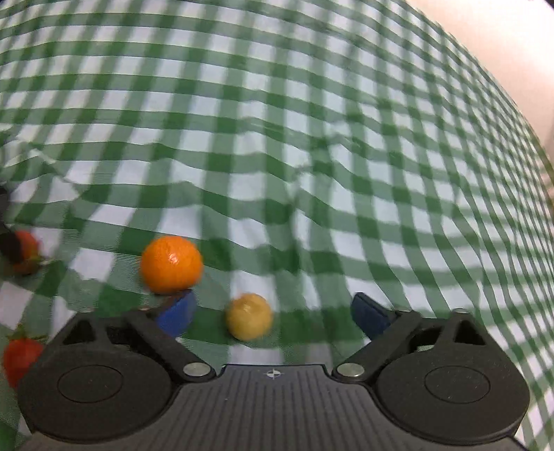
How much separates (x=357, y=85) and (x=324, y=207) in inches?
9.85

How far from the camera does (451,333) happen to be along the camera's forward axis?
0.065 m

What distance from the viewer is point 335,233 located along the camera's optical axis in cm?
23.8

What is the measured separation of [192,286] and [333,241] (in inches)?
5.24

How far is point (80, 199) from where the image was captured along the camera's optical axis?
0.583ft

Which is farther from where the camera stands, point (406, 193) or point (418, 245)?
point (406, 193)

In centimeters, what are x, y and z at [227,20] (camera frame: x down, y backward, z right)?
(-31.0, -29.8, -7.4)

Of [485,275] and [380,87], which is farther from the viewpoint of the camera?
[380,87]

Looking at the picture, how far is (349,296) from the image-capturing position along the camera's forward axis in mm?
183

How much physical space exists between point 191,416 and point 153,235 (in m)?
0.165

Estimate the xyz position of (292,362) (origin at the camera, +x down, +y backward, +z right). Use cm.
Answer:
(7.7, -13.2, 0.9)

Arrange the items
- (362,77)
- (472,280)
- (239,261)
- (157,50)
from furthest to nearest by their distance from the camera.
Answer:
(362,77) → (157,50) → (472,280) → (239,261)

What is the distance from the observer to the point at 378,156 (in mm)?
319

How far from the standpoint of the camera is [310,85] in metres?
0.336

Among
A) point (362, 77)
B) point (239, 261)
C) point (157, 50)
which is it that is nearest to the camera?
point (239, 261)

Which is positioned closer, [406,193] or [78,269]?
[78,269]

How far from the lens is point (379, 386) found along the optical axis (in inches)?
1.89

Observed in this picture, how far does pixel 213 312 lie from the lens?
14.8cm

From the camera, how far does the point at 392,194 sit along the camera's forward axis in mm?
297

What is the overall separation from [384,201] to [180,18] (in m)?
0.389

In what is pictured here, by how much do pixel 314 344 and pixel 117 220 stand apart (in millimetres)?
174

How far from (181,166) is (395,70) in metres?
0.406

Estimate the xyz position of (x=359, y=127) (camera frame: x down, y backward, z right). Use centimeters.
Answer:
(-13.7, -33.2, 11.4)
